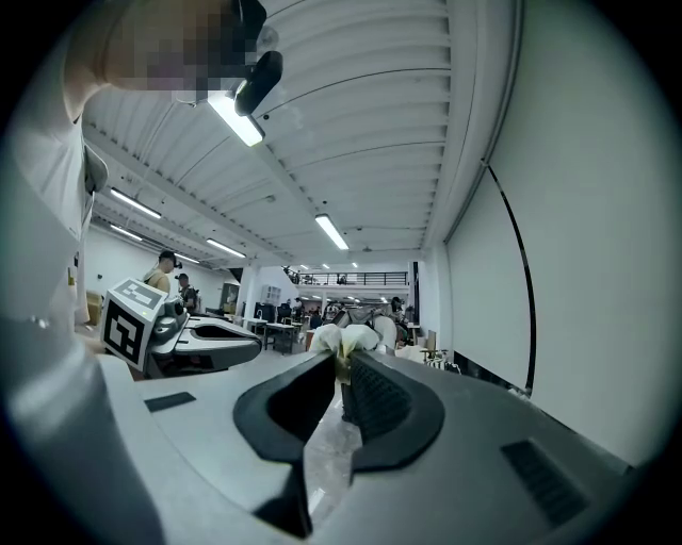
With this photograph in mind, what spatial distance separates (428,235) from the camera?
2.736 meters

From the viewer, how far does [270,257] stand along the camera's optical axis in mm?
4539

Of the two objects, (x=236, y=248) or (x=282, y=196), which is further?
(x=236, y=248)

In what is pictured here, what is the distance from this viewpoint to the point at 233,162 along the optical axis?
1.557 meters

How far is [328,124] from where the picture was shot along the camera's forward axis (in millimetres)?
1197

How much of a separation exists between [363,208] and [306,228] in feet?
4.249

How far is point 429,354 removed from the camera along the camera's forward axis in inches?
75.74

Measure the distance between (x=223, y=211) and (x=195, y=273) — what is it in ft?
11.741

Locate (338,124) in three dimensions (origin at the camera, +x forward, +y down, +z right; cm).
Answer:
(119.7, -137.4, -4.7)

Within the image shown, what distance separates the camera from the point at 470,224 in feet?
5.190

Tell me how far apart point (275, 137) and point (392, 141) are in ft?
3.951

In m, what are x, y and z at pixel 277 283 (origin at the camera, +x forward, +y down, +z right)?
(4.932, 0.424, -2.107)

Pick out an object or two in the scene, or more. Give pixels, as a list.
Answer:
- tea bag (346,341)

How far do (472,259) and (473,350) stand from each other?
106.7 centimetres

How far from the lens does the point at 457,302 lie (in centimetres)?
207.5

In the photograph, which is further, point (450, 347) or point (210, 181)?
point (450, 347)

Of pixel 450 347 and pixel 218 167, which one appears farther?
pixel 450 347

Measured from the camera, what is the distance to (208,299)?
15.250ft
